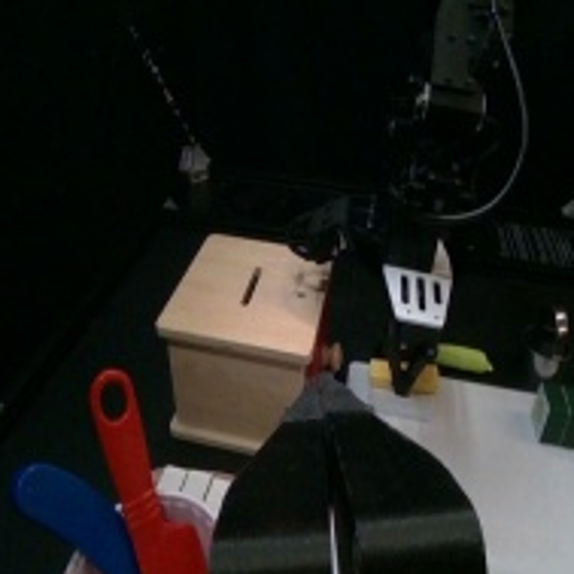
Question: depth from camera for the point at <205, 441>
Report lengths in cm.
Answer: 51.8 cm

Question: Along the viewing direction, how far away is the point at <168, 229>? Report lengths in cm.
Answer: 87.5 cm

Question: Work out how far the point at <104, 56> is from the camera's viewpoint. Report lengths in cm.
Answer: 75.9 cm

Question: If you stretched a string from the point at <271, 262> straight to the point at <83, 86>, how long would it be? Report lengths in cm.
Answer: 37.4 cm

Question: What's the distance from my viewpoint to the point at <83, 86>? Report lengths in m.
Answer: 0.714 m

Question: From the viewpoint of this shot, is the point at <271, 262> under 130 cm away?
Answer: Yes

